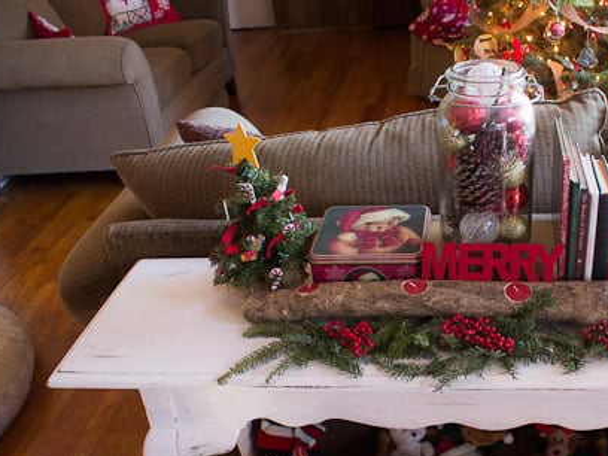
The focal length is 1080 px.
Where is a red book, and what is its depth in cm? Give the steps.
Position in the image: (564, 191)
Endpoints: (559, 118), (564, 279)
Apparent span = √((564 − 559)² + (279 − 118)²) = 161 px
Real span ≈ 26.0 cm
Distance = focal length × real span ÷ apparent span = 1080 × 26.0 ÷ 161 = 174.4 cm
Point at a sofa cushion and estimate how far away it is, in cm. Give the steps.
Position in the image: (340, 161)
Endpoints: (125, 184), (595, 134)
Apparent span = √((595 − 125)² + (184 − 134)²) = 473 px
Real span ≈ 86.6 cm
Distance = focal length × real span ÷ apparent span = 1080 × 86.6 ÷ 473 = 197.7 cm
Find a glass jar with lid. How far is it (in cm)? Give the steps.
Position in the image: (486, 151)
Endpoints: (486, 60), (486, 242)
Apparent span = 242 − 60 = 182 px
Real span ≈ 29.4 cm
Distance = focal length × real span ÷ apparent span = 1080 × 29.4 ÷ 182 = 174.5 cm
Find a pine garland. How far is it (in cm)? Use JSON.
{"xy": [473, 347], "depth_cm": 164.8}
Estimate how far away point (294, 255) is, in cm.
178.2
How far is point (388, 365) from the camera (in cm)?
164.9
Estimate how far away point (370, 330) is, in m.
1.668
